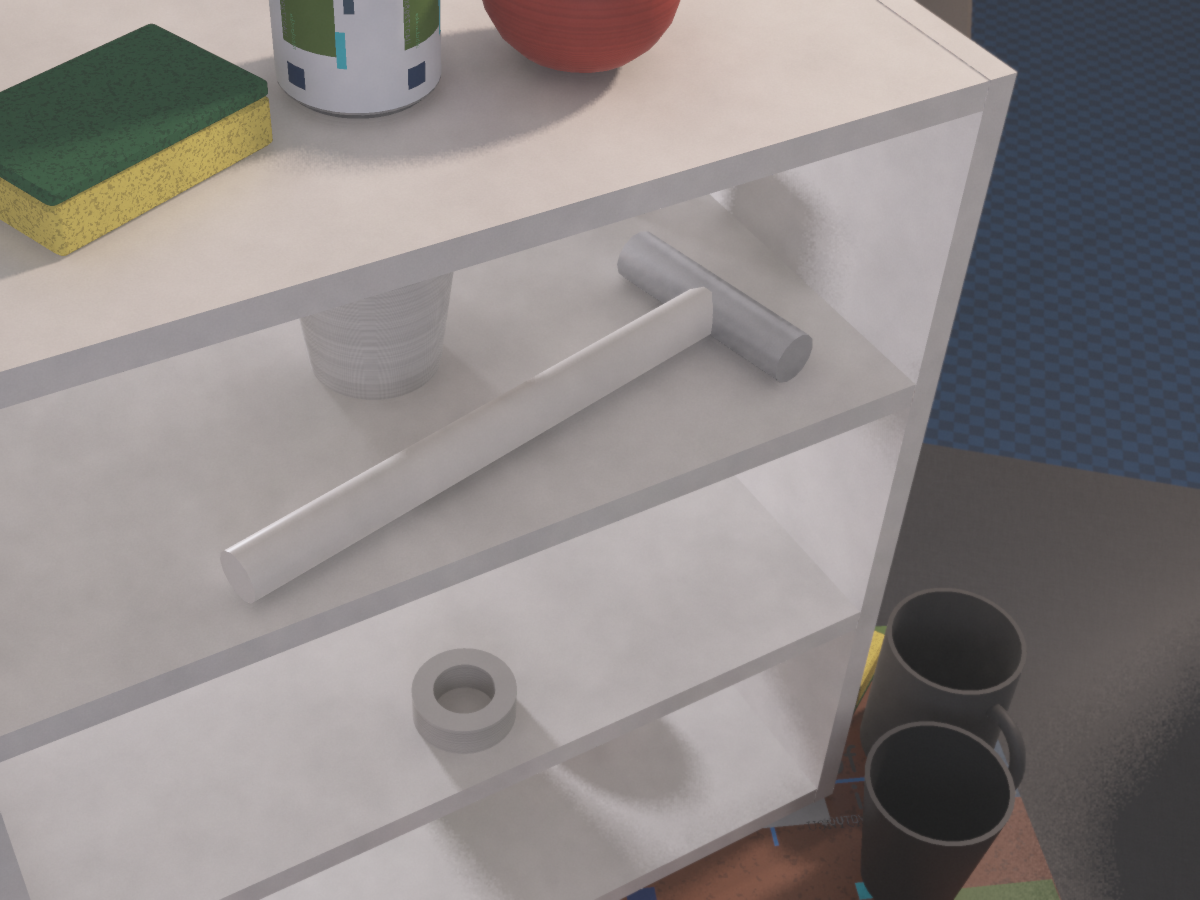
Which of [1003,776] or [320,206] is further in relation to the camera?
[1003,776]

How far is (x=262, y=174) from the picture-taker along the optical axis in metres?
0.607

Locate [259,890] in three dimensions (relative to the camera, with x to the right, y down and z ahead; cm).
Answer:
(-16.2, 21.0, 77.6)

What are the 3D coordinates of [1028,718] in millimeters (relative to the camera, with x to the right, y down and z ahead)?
(290, 181, 1101)

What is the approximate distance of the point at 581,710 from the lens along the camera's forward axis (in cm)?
85.5

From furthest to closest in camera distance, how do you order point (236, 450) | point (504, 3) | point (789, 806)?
1. point (789, 806)
2. point (236, 450)
3. point (504, 3)

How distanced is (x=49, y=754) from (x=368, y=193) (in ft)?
1.245

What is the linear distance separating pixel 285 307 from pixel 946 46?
0.320 meters

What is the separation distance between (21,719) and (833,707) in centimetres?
50.8

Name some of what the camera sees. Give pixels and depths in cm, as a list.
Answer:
- sponge (122, 134): 57.2 cm
- cup (932, 802): 100.4 cm

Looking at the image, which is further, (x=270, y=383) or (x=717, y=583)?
(x=717, y=583)

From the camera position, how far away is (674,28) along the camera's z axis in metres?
0.704

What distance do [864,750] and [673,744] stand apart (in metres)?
0.128

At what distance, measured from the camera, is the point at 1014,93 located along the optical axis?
114.05 inches

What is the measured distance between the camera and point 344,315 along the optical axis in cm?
72.9

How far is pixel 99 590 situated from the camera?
67.6 cm

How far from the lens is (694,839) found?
39.33 inches

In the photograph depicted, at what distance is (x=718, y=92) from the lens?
2.190ft
